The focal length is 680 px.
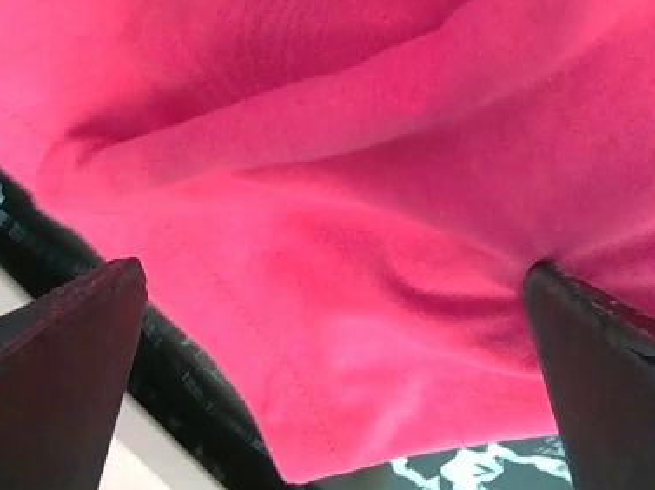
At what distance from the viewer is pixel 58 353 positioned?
4.30 inches

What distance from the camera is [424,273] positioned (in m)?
0.16

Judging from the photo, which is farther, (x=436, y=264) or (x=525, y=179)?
(x=436, y=264)

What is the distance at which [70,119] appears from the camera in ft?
0.53

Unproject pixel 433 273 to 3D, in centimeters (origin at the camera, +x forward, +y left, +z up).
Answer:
(15.6, -2.4, -0.6)

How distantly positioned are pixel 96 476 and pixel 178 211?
6.2 cm

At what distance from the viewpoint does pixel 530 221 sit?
0.14m

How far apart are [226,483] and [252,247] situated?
17.0 cm

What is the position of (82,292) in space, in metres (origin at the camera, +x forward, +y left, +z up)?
(0.123, 0.044, -0.008)

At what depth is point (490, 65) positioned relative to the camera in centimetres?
11.9

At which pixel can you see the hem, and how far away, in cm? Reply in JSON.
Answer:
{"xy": [336, 294], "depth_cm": 16.7}

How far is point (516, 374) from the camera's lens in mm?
164

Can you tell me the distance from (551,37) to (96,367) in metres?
0.10

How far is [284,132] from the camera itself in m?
0.14

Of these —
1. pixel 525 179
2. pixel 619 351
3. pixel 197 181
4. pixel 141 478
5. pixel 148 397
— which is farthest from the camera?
pixel 148 397

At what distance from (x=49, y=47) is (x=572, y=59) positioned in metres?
0.12

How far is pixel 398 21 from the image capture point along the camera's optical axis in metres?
0.12
